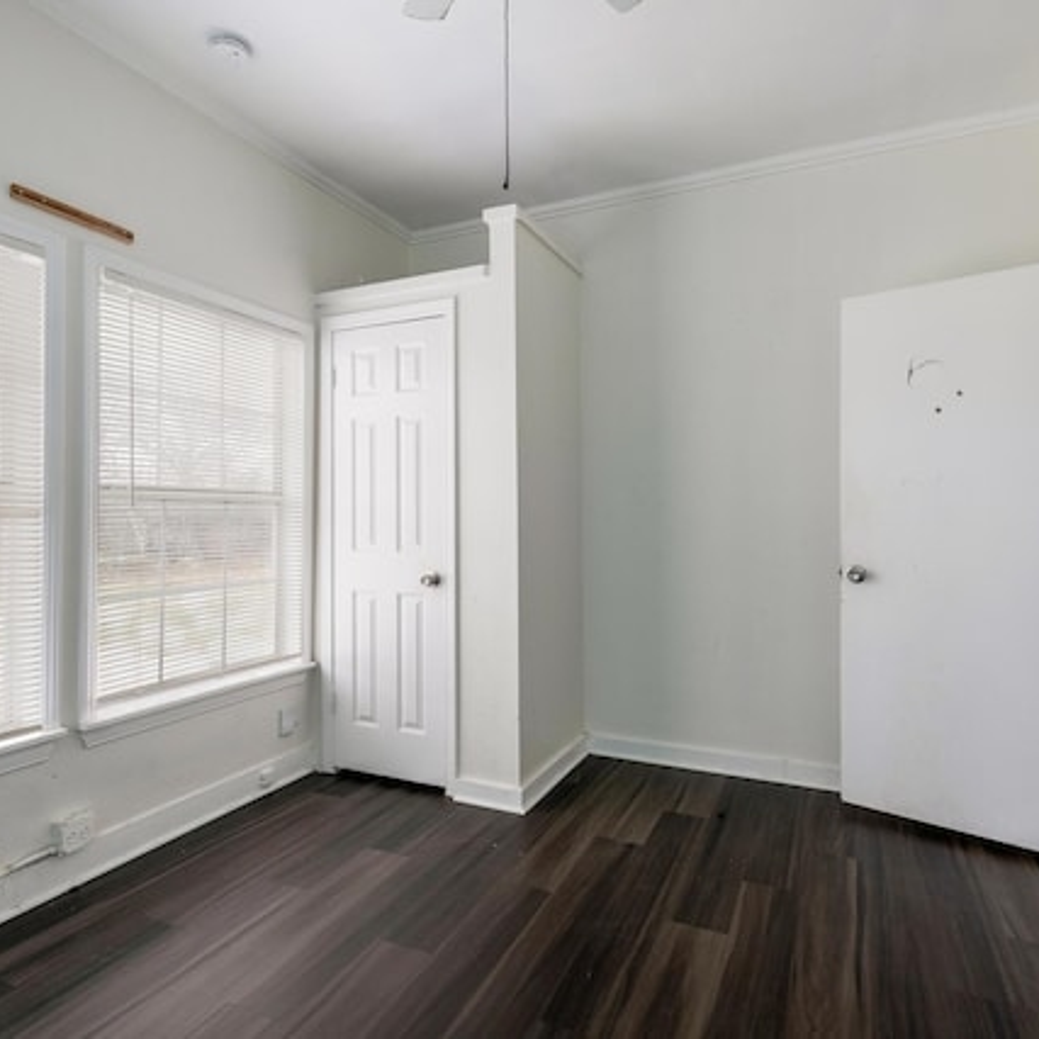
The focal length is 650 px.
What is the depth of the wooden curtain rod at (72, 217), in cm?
206.6
